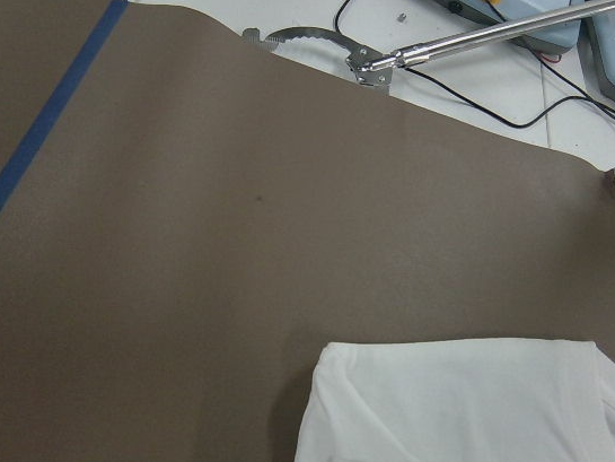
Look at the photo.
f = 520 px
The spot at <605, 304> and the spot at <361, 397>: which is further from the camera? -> The spot at <605, 304>.
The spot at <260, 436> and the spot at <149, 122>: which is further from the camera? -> The spot at <149, 122>.
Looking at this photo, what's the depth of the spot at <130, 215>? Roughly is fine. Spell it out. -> Twenty-seven centimetres.
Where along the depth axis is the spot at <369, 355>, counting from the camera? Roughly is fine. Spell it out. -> Twenty-seven centimetres.
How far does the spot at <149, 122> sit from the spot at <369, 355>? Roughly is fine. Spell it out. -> Eighteen centimetres.
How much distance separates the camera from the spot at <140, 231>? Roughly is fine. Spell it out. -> Twenty-seven centimetres.
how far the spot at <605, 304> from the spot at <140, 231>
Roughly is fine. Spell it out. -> Twenty-eight centimetres.
